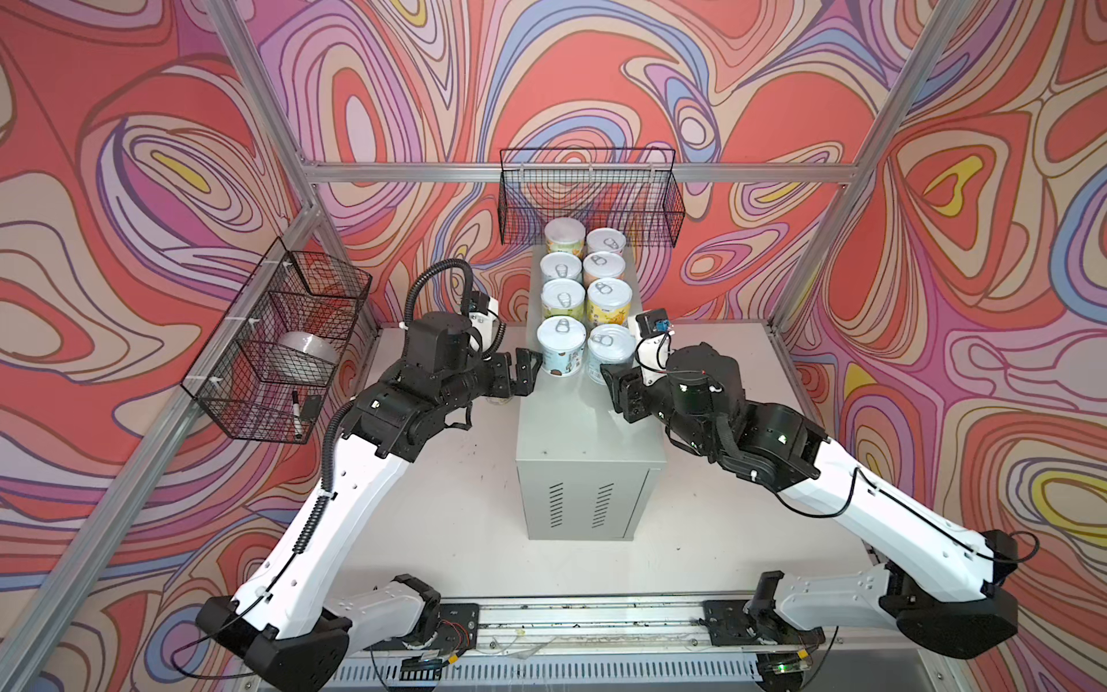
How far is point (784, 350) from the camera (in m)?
1.25
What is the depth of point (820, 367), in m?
1.09
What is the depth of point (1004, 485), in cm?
63.6
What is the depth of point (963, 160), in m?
0.70
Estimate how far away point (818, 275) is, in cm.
110.0
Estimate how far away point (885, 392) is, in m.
0.85
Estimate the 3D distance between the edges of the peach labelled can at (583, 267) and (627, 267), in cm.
7.9
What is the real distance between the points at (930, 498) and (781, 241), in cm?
65.3
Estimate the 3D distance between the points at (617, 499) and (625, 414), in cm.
19.8
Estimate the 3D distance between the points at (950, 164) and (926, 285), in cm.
20.4
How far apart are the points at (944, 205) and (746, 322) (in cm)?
58.0
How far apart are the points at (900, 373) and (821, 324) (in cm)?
28.8
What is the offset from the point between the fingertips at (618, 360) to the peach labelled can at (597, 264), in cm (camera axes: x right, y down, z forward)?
-2.2, -17.4, 12.0
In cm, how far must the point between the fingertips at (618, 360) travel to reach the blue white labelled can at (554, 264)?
23.2
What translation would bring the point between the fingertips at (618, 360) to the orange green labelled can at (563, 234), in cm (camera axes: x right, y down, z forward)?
-8.2, -23.5, 14.4
